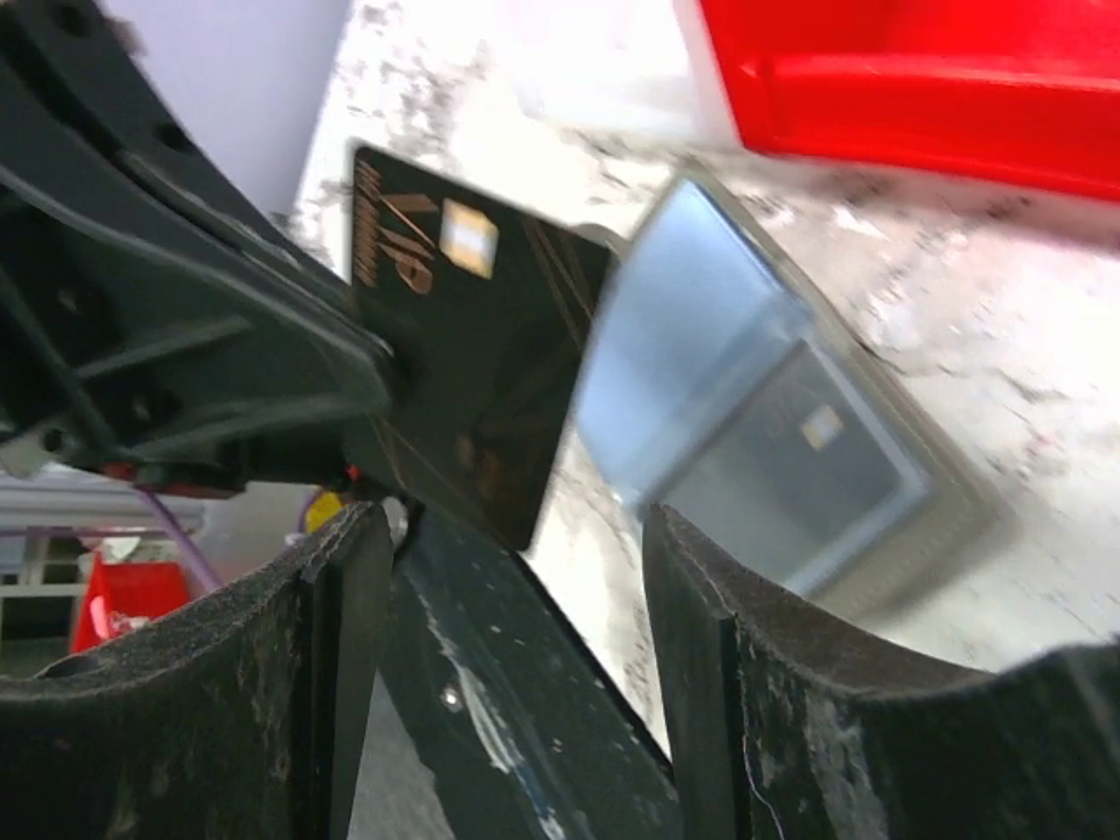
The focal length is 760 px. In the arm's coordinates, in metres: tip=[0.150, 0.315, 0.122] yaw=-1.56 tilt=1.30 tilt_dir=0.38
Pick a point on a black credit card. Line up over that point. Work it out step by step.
Black credit card: at (476, 279)
Where the gripper would land: (805, 543)
Error right in the picture: about 0.012 m, ignoring height (the point only appears left of the landing spot because of the viewpoint)
Error up in the picture: about 0.042 m
Picture right, in the arm's axes = (cos(yaw), sin(yaw)) = (cos(-1.56), sin(-1.56)) = (0.011, -1.000)
Picture up, in the arm's axes = (-sin(yaw), cos(yaw)) = (1.000, 0.011)
Move = error right * picture right + error up * picture up = 0.012 * (0.011, -1.000) + 0.042 * (1.000, 0.011) = (0.042, -0.012) m
Target = tip + move = (0.150, 0.315) + (0.042, -0.012) = (0.192, 0.303) m
Length of the move = sqrt(0.042^2 + (-0.012)^2) = 0.044 m
Lined up to begin with (within 0.02 m)? 0.044 >= 0.02, so no
